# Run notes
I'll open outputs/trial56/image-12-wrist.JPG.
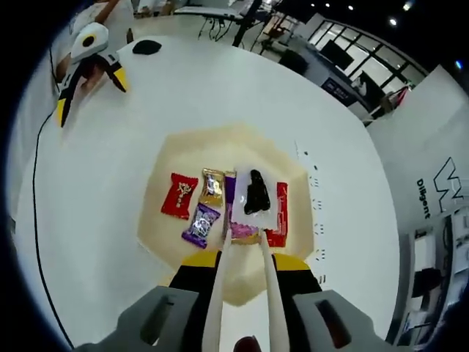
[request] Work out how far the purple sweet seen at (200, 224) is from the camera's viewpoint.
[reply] 150 mm
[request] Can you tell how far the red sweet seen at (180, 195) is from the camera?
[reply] 150 mm
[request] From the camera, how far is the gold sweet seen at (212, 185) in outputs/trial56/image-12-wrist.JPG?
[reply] 173 mm
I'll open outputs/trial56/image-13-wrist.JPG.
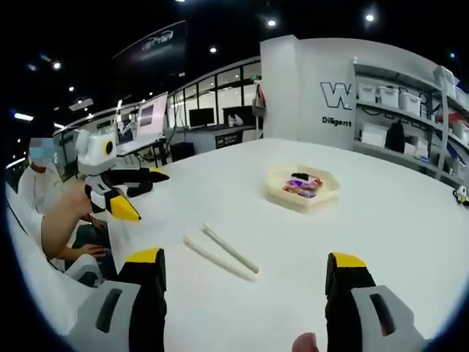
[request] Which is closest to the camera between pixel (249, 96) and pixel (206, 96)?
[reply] Pixel (249, 96)
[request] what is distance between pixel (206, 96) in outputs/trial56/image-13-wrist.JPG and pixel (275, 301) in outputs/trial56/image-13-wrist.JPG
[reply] 5531 mm
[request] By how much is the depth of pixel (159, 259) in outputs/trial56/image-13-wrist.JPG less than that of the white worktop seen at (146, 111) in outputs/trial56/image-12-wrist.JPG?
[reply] 108 mm
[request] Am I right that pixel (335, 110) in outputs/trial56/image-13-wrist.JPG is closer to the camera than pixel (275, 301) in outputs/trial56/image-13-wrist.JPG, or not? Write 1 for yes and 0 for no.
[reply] 0
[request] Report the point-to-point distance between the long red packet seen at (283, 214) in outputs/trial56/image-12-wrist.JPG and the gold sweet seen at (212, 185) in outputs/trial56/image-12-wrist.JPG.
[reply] 92 mm
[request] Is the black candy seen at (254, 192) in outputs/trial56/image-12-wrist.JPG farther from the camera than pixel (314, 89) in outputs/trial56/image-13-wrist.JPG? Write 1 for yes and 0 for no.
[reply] 0
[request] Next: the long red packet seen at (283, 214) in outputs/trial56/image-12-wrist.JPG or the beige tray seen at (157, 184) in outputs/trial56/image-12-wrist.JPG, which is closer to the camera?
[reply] The beige tray
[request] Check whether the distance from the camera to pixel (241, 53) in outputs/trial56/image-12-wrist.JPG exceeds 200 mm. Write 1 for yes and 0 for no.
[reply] 1
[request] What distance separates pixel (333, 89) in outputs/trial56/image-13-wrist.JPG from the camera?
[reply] 2027 mm
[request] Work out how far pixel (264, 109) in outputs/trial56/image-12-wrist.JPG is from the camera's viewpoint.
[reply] 297 mm
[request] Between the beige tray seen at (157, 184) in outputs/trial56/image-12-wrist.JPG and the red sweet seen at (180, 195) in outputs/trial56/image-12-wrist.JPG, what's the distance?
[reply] 29 mm
